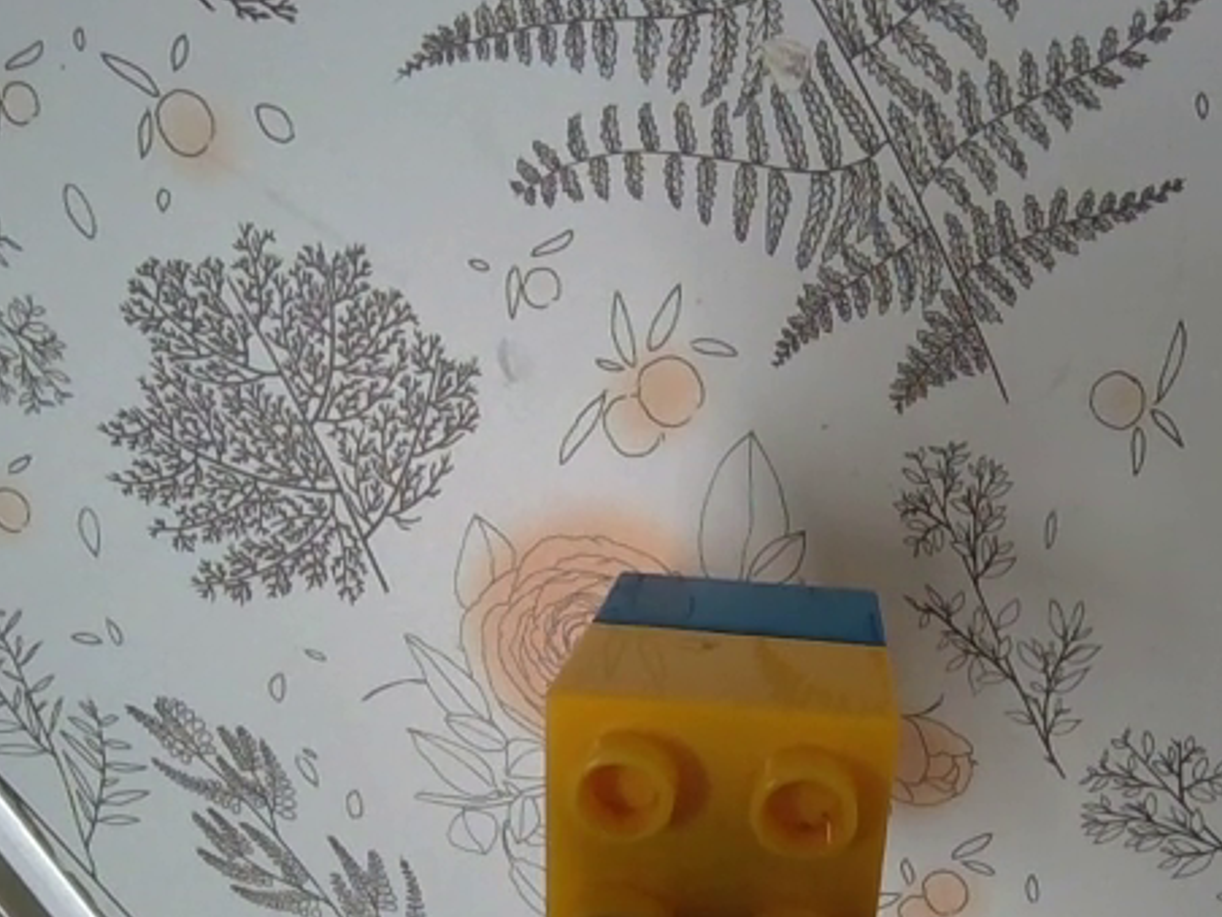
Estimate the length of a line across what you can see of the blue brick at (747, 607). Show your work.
Actual size ≈ 3.1 cm
Edge pixels: (608, 596), (880, 619)
Apparent size = √((880 − 608)² + (619 − 596)²) = 273 px
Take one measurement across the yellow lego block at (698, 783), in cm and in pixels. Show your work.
Actual size ≈ 3.1 cm
Edge pixels: (546, 782), (890, 786)
Apparent size = √((890 − 546)² + (786 − 782)²) = 344 px
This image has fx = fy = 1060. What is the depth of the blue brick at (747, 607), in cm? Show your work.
Distance = focal length × actual size ÷ apparent size = 1060 × 3.1 ÷ 273 = 12.0 cm
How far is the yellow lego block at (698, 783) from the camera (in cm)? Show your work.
Distance = focal length × actual size ÷ apparent size = 1060 × 3.1 ÷ 344 = 9.6 cm
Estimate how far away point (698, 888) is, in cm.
9.7
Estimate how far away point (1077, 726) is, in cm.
17.2
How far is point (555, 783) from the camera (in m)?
0.097
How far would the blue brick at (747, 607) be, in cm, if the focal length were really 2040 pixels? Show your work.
Distance = focal length × actual size ÷ apparent size = 2040 × 3.1 ÷ 273 = 23.2 cm
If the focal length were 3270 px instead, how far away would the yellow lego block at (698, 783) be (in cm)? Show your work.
Distance = focal length × actual size ÷ apparent size = 3270 × 3.1 ÷ 344 = 29.5 cm
